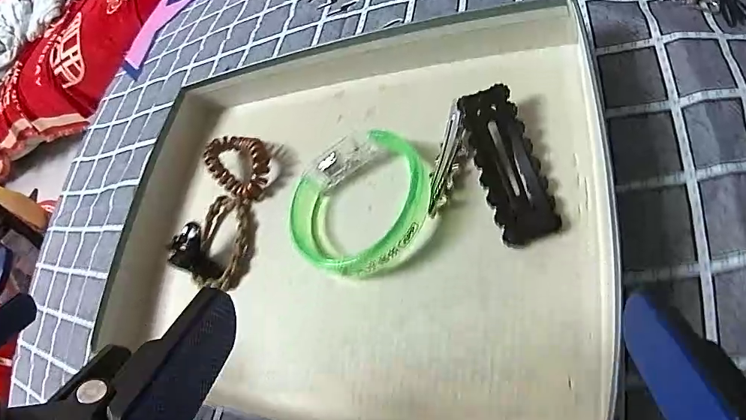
> Quick check: width of the black clip seen at 509,171?
2.6 centimeters
> If you stretched a string from the cream tray seen at 484,344 straight to the black clip seen at 509,171, how long would it be?
7.8 centimeters
> please estimate depth for the cream tray
18.1 centimeters
> How much distance separates the camera from the black clip seen at 509,171?
21.0 centimeters
